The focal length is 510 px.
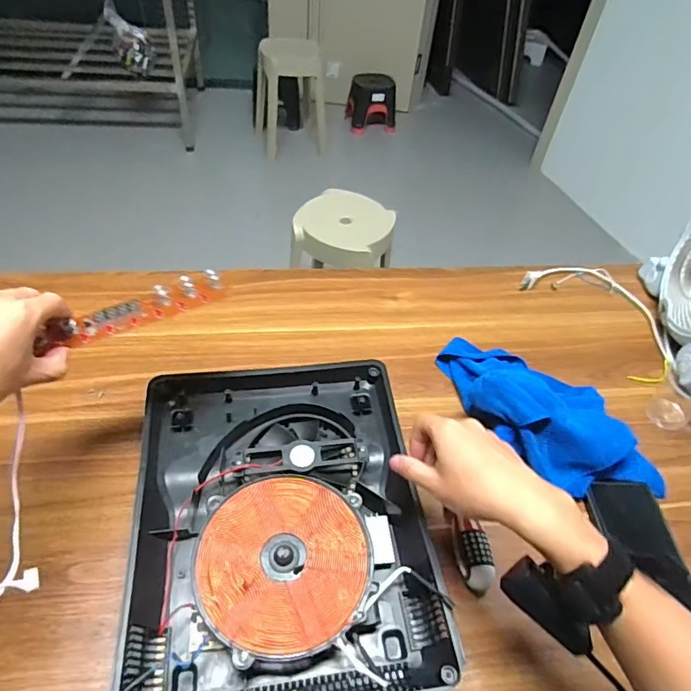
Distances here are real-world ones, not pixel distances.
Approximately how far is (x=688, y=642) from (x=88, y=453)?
21.93 inches

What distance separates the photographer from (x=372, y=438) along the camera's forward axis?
0.572m

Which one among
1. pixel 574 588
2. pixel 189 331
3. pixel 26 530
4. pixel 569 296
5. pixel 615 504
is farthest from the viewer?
pixel 569 296

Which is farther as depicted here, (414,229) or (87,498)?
(414,229)

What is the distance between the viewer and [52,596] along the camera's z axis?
47.0 cm

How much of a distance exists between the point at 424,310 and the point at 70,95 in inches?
93.36

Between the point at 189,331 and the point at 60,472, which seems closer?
the point at 60,472

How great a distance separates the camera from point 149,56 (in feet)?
7.523

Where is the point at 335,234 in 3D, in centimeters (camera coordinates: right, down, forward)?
(-2.7, -30.4, 138.4)

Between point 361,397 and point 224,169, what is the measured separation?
7.575ft

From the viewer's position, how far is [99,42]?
7.402ft

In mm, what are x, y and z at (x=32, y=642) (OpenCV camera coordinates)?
(-276, 262, 446)

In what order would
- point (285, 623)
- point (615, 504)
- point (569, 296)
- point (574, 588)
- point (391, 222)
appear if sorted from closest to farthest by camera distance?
point (574, 588) → point (285, 623) → point (615, 504) → point (569, 296) → point (391, 222)

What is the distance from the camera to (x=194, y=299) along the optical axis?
47.9 cm

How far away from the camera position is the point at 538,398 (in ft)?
1.864

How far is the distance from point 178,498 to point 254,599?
13.9cm

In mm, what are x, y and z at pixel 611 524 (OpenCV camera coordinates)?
(284, 191, 541)

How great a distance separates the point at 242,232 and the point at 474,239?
1230mm

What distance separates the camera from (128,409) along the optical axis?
0.616 metres

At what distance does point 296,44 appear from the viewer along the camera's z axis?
2248mm

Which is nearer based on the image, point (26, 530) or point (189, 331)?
point (26, 530)

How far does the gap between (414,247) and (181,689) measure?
2262 millimetres

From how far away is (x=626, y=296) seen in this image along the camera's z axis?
2.731 feet
